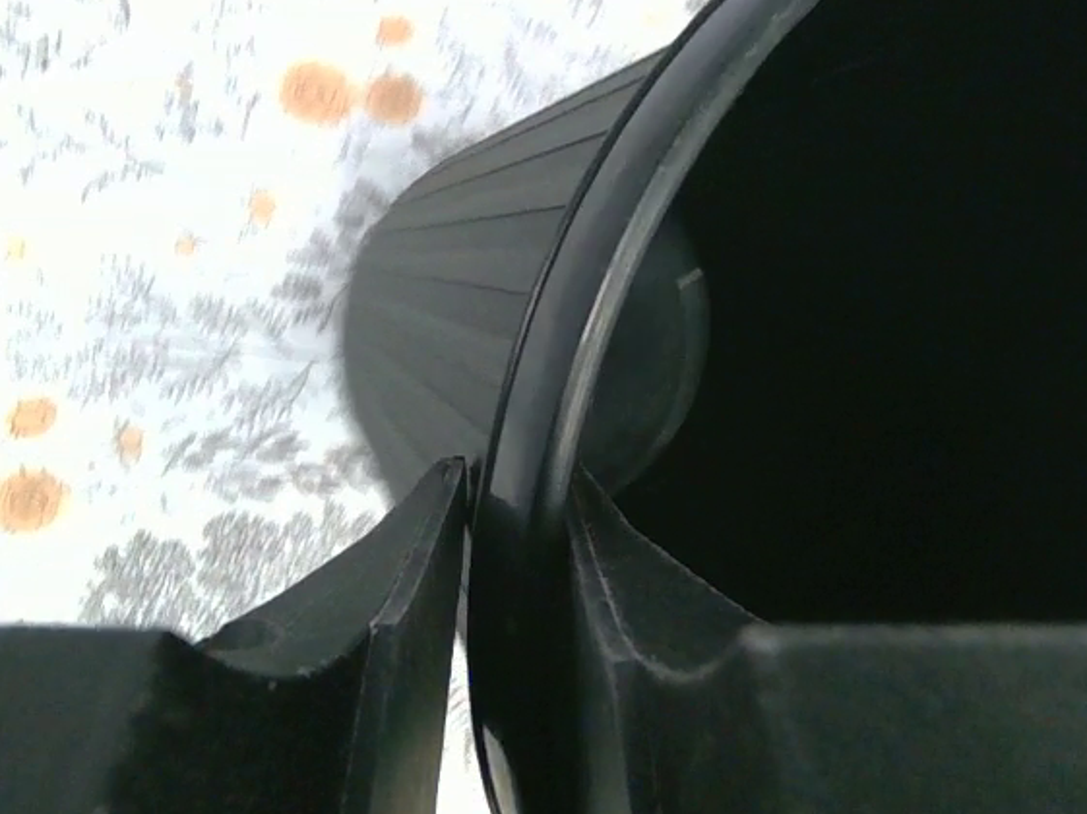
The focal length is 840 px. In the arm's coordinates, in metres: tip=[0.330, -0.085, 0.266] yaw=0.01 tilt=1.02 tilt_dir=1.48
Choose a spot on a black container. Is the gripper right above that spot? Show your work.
Black container: at (973, 146)
Spot straight below the gripper: (510, 474)
Error right in the picture: about 0.132 m
Error up in the picture: about 0.089 m
Picture right, in the arm's axes = (cos(yaw), sin(yaw)) = (cos(0.01), sin(0.01)) = (1.000, 0.010)
Picture up, in the arm's axes = (-sin(yaw), cos(yaw)) = (-0.010, 1.000)
Move = error right * picture right + error up * picture up = 0.132 * (1.000, 0.010) + 0.089 * (-0.010, 1.000) = (0.131, 0.090) m
Target = tip + move = (0.330, -0.085) + (0.131, 0.090) = (0.461, 0.005) m
Length of the move = sqrt(0.131^2 + 0.090^2) = 0.159 m
Lined up (within 0.02 m)? 0.159 >= 0.02, so no
